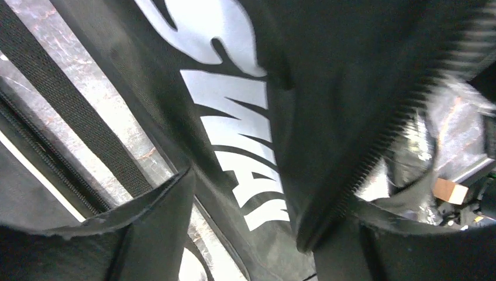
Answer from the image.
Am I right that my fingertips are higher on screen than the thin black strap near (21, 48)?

no

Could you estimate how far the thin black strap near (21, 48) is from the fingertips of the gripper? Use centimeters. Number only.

15.8

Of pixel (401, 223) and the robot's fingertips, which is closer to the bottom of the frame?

pixel (401, 223)

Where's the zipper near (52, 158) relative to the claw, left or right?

left

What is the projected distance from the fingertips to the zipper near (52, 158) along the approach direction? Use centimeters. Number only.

2.0

